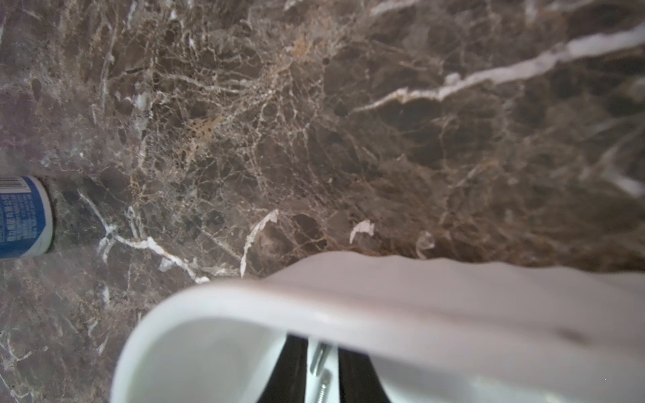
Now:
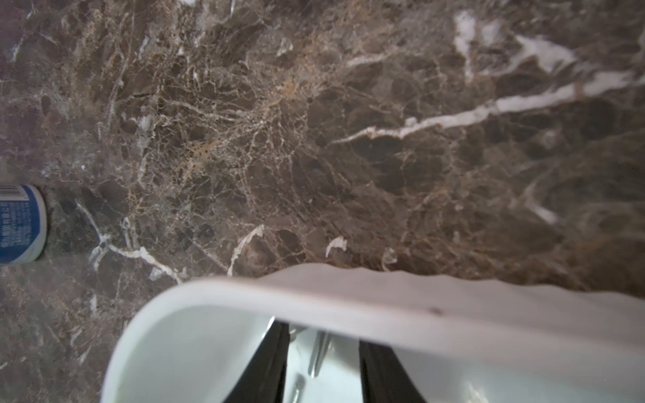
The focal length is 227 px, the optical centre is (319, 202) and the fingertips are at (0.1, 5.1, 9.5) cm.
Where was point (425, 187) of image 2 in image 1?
[471, 158]
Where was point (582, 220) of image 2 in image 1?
out of view
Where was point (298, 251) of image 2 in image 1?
[317, 237]
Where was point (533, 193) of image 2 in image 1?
[613, 160]
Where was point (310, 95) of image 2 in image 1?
[327, 55]
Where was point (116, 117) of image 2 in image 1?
[110, 97]
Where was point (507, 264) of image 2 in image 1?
[574, 246]
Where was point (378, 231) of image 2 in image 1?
[412, 213]
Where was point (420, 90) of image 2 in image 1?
[465, 38]
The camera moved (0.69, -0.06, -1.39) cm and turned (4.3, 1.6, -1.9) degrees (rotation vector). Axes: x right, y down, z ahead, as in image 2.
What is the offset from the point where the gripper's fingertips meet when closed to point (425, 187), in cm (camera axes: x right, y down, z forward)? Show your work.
In image 1: (471, 158)
Lens distortion: small
Corrected for the turn = (471, 158) rotated by (-4.3, -1.6, 1.9) degrees = (461, 181)
Shift in x = 461 - 425 = 36 px
Pixels from centre = 461 - 319 = 142 px
Depth = (focal length × move right - pixels from centre × move ahead) / shift = (227 × 0.69 - 142 × (-1.39)) / 36 = (156.63 - (-197.38)) / 36 = 354.01 / 36 = 9.8 cm
Right of the camera = (x - centre x) × depth / focal length = (425 - 319) × 9.8 / 227 = 4.6 cm
Down from the camera = (y - centre y) × depth / focal length = (187 - 202) × 9.8 / 227 = -0.6 cm
From the fingertips = (right, down, depth) - fingertips = (4.6, -0.6, 9.8) - (0.1, 5.1, 9.5) = (4.5, -5.7, 0.3) cm
Between the fingers? no
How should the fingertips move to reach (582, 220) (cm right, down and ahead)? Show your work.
In image 1: out of view, so can't triangulate
Depth ≈ 8.1 cm
Right of the camera = (x - centre x) × depth / focal length = (582 - 319) × 8.1 / 227 = 9.4 cm
Down from the camera = (y - centre y) × depth / focal length = (220 - 202) × 8.1 / 227 = 0.6 cm
From the fingertips = (right, down, depth) - fingertips = (9.4, 0.6, 8.1) - (0.1, 5.1, 9.5) = (9.3, -4.5, -1.4) cm
Between the fingers? no
